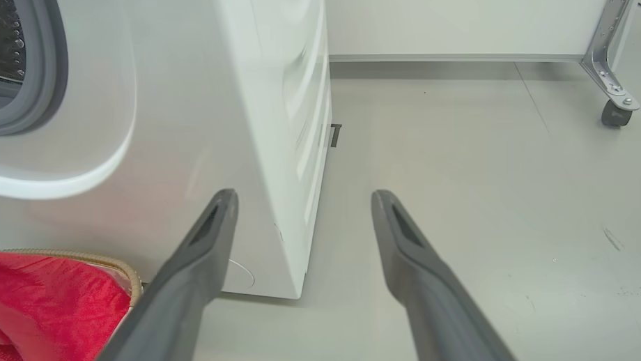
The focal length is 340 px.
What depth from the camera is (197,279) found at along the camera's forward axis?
76 millimetres

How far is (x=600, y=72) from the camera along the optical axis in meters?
0.84

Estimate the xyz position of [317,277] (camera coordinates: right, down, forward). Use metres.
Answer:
(-0.011, 0.155, 0.550)

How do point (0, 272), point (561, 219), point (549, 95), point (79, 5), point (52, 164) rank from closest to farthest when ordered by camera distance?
point (79, 5) < point (0, 272) < point (52, 164) < point (561, 219) < point (549, 95)

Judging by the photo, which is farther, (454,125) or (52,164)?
(454,125)

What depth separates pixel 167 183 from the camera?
32.4cm

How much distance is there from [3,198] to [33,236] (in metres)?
0.09

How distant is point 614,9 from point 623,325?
2.234ft

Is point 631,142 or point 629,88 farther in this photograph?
point 629,88

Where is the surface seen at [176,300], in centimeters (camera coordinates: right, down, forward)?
(-3.1, 2.5, 6.8)

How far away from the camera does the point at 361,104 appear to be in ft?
3.00

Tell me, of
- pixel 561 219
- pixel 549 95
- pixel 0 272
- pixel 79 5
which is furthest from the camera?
pixel 549 95

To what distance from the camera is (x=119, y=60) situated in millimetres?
250

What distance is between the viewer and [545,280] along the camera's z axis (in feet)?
1.75

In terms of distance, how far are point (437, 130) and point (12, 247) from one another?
838 millimetres

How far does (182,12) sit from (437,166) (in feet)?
2.00

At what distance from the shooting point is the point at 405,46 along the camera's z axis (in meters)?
0.90

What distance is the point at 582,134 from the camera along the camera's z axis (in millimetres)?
776

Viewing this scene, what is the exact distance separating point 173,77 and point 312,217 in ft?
1.18

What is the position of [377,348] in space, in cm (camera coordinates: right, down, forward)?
(7.4, 22.8, 46.8)

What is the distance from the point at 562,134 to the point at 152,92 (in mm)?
826

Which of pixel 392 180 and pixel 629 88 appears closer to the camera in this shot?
pixel 392 180

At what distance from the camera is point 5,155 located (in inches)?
13.65
